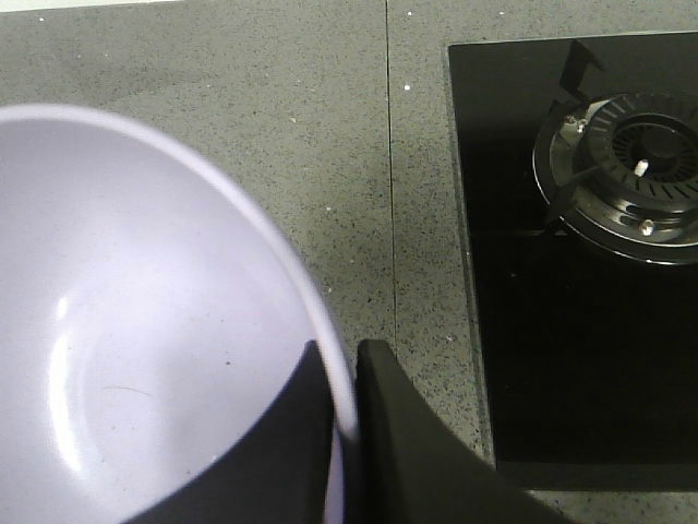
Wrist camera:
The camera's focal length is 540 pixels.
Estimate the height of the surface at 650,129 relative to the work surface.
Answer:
~0.029 m
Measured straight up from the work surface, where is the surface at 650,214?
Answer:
~0.018 m
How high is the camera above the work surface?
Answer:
~0.371 m
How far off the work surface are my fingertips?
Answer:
~0.253 m
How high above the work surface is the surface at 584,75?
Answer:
~0.018 m
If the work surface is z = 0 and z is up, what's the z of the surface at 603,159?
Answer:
~0.034 m
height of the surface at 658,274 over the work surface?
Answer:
~0.000 m
